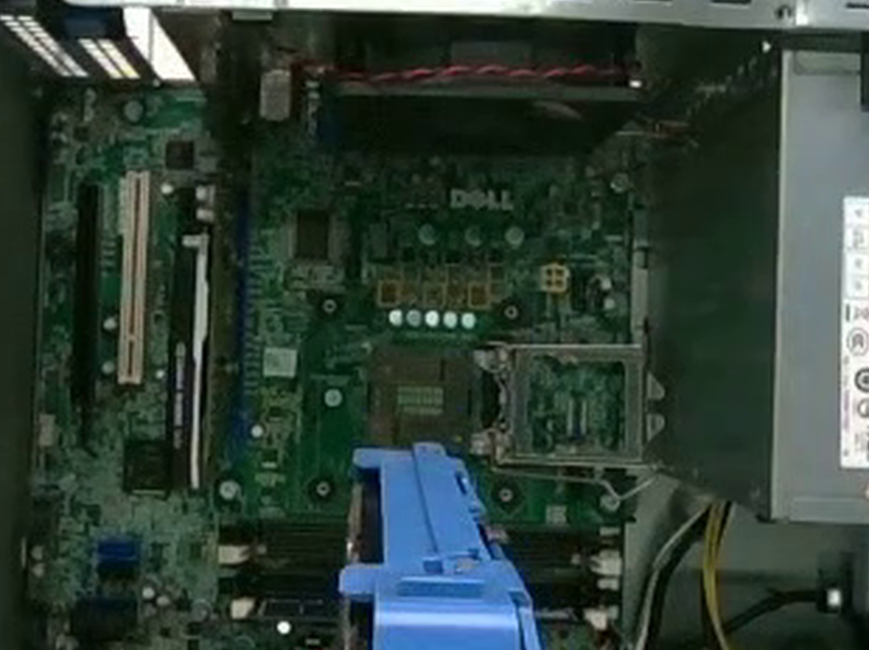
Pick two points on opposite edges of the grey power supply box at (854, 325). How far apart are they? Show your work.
True span ≈ 13.2 cm
Edges: (849, 523), (863, 61)
Span in pixels = √((863 - 849)² + (523 - 61)²) = 462 px
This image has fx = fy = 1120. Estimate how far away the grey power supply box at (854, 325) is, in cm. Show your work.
Distance = focal length · true span / span in pixels = 1120 · 13.2 / 462 = 32.0 cm
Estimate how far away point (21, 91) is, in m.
0.397
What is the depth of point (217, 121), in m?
0.461
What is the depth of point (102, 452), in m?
0.457
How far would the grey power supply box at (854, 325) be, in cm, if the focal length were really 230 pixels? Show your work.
Distance = focal length · true span / span in pixels = 230 · 13.2 / 462 = 6.6 cm
